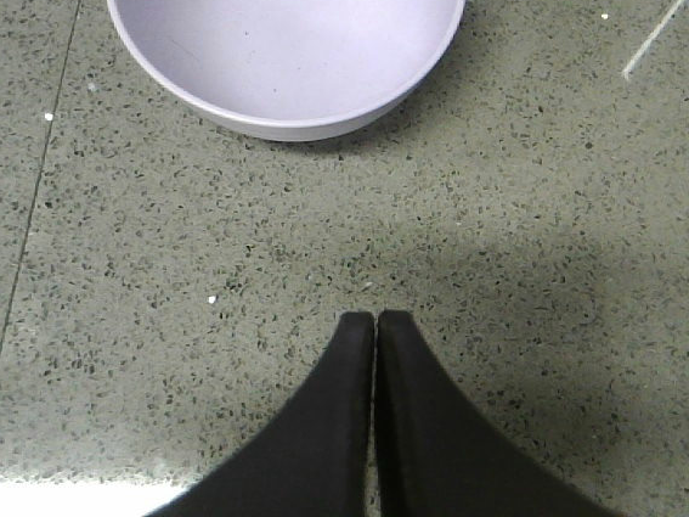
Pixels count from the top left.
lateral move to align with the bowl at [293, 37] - Left 3.6 centimetres
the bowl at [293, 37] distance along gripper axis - 17.9 centimetres
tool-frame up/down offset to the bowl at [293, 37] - Up 4.4 centimetres
